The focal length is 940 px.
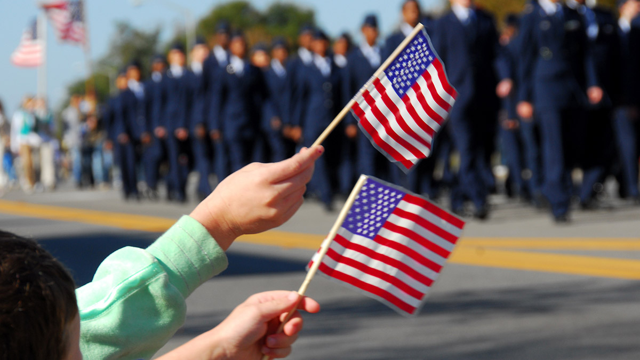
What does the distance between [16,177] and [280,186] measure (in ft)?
68.3

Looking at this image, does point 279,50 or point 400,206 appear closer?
point 400,206

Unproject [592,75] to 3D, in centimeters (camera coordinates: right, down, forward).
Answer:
(263, -101, 903)

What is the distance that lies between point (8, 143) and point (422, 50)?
19.6 meters

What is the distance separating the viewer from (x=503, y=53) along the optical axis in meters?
10.5

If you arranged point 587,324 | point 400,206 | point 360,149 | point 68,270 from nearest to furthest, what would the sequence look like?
point 68,270
point 400,206
point 587,324
point 360,149

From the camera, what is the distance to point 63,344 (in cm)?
126

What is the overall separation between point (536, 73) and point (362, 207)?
7.18m

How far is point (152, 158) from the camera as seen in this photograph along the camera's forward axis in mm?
15641

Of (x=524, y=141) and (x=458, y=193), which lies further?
(x=524, y=141)

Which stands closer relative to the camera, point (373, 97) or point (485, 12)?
point (373, 97)

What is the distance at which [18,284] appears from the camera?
118 cm

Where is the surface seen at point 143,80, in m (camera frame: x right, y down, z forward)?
(-3.00, -1.69, 15.90)

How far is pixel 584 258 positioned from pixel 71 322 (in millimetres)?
5598

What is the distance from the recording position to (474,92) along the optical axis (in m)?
9.44

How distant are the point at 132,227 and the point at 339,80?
3472 mm

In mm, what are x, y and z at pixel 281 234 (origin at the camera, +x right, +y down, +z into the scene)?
(-360, 519, 8844)

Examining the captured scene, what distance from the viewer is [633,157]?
10430 mm

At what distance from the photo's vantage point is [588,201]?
10.4 metres

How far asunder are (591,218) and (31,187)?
13.5m

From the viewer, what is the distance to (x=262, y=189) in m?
1.88

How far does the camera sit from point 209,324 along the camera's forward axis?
4.83m

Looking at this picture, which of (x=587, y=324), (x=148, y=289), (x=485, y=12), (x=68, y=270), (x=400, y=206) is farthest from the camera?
(x=485, y=12)
